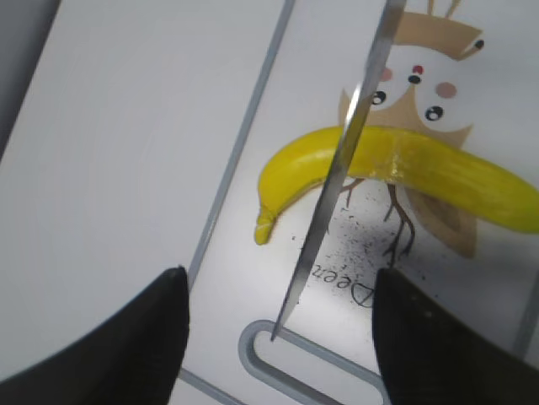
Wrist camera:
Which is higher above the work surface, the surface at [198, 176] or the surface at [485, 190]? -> the surface at [485, 190]
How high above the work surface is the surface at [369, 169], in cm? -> 2.9 centimetres
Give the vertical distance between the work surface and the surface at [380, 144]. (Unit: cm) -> 3.2 centimetres
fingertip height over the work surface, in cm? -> 17.3 centimetres
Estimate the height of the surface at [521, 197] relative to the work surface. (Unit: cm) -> 2.8 centimetres
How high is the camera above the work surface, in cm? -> 29.1 centimetres
